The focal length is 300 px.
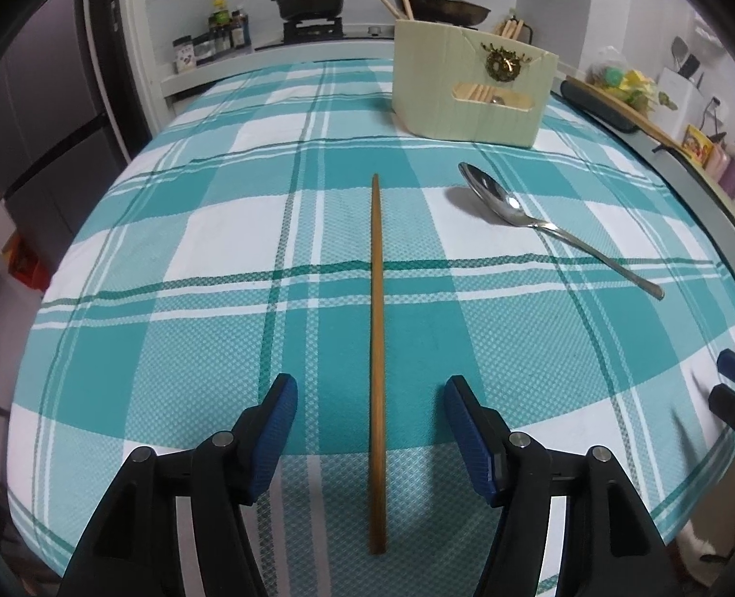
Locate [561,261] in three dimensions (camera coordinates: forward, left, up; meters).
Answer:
(0.168, -0.129, 0.025)

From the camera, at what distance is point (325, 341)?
0.135 meters

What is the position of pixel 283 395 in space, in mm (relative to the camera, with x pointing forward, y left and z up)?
(101, 30, -35)

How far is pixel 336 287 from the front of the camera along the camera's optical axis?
0.501ft

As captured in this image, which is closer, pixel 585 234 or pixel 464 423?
pixel 464 423

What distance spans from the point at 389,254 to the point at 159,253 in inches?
6.24

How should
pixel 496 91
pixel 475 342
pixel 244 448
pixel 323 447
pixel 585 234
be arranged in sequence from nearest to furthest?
1. pixel 244 448
2. pixel 323 447
3. pixel 475 342
4. pixel 585 234
5. pixel 496 91

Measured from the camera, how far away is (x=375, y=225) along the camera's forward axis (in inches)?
7.07

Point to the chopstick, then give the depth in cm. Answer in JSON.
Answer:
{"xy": [377, 333], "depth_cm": 13.6}

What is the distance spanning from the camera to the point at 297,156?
0.778 ft

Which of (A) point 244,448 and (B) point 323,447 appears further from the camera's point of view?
(B) point 323,447

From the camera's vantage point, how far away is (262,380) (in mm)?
122

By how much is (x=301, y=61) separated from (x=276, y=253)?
2.171 feet

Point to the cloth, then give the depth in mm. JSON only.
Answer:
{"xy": [179, 300], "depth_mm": 147}

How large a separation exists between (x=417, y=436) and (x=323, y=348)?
0.186ft

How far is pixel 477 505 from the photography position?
90mm

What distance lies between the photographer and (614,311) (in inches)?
5.67

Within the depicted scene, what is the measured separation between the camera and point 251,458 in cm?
6.8

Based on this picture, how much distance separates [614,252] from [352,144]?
9.79 inches
